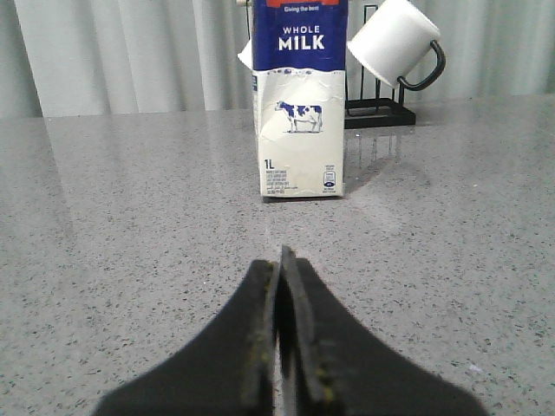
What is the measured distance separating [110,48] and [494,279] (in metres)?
0.706

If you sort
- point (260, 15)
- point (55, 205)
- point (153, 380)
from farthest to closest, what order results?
point (55, 205)
point (260, 15)
point (153, 380)

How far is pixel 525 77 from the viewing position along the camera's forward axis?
0.767 metres

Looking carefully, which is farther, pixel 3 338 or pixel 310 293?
pixel 3 338

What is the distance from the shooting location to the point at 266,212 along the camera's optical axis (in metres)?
0.364

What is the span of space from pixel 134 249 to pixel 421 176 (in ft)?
0.910

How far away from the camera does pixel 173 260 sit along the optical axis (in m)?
0.300

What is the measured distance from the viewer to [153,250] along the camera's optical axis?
1.031 feet

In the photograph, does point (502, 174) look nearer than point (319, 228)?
No

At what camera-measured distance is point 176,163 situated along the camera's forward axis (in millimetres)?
501

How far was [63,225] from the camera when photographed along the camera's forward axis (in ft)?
1.186

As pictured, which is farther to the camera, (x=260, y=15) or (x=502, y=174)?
(x=502, y=174)

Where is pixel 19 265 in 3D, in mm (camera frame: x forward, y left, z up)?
(305, 184, -55)

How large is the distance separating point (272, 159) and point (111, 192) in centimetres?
17.5

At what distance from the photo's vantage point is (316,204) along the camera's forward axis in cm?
37.5

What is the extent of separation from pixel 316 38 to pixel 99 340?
253 mm

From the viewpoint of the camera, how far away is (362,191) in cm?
39.7

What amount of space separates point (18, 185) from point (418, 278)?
1.372 feet

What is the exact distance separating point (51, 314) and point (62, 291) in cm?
2.3

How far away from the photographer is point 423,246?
30.0cm

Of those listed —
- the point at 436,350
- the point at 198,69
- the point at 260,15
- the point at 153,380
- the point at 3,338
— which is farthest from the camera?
the point at 198,69

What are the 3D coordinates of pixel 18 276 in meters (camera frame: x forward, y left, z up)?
(0.292, 0.177, -0.059)

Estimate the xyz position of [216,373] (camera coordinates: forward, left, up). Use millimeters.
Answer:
(64, 9, -28)
